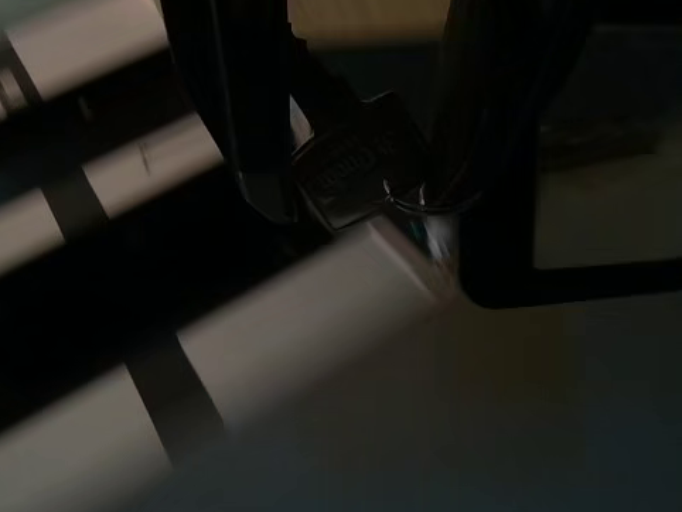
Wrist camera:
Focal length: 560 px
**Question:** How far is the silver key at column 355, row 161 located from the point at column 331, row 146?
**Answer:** about 0.005m

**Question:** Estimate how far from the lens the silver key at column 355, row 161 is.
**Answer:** about 0.102m

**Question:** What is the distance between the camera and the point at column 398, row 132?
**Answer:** about 0.101m

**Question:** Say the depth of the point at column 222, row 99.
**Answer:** about 0.070m

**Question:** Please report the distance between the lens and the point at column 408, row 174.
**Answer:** about 0.103m

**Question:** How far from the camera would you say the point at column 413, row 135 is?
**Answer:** about 0.101m

